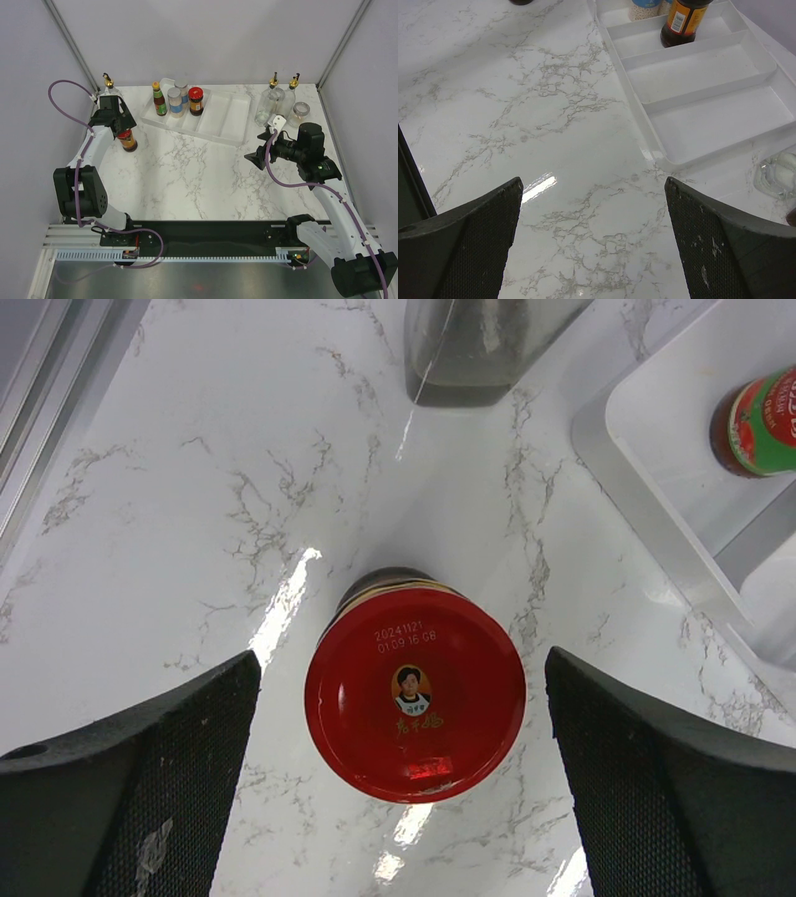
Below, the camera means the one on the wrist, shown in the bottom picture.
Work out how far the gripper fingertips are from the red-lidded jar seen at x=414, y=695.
0.013 metres

